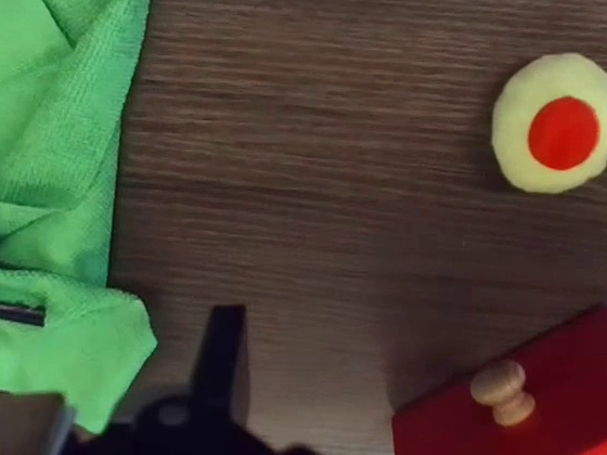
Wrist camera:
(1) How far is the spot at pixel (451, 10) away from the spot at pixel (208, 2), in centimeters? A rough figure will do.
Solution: 10cm
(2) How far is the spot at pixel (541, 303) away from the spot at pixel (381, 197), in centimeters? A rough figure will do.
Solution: 9cm
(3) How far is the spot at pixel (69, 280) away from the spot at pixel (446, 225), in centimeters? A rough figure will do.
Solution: 17cm
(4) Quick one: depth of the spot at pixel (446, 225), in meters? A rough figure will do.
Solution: 0.35m
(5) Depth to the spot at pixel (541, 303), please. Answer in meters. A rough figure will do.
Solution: 0.36m
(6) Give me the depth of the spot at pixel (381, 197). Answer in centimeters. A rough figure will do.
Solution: 35cm
